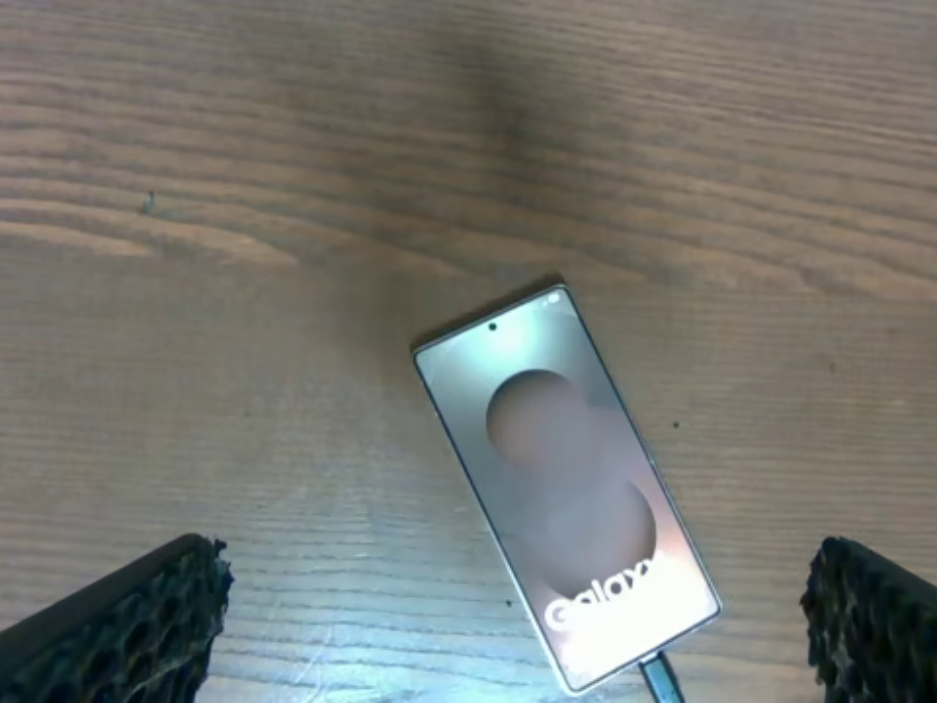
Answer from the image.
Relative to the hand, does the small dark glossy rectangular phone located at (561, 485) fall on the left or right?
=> right
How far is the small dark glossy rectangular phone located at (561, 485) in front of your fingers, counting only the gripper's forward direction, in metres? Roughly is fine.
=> 0.15
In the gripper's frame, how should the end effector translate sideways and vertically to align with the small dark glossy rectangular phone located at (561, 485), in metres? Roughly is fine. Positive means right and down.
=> [0.02, 0.10]
